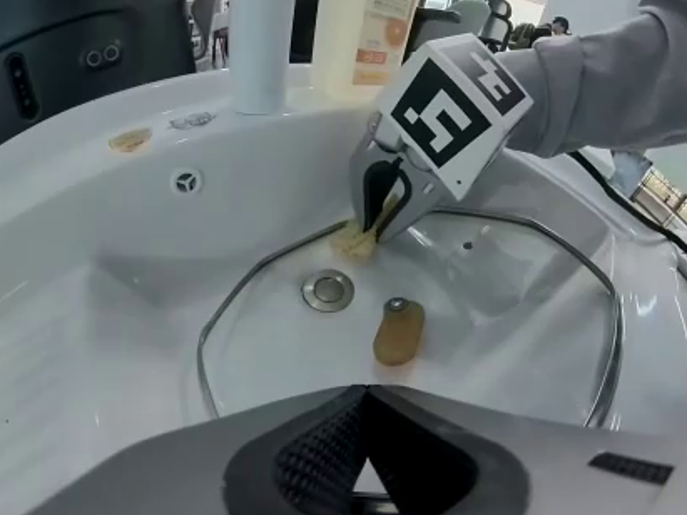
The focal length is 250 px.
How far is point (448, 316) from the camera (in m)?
0.28
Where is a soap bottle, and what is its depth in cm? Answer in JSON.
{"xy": [371, 44], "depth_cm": 21.6}
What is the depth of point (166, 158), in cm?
15.8
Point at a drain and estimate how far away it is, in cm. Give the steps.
Position in the image: (326, 291)
Edge pixels: (301, 290), (353, 290)
Apparent size = 353 - 301 = 52 px
Physical size ≈ 5.9 cm
Distance from the camera = focal length · physical size / apparent size = 250 · 5.9 / 52 = 28.4 cm
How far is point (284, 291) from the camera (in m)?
0.27
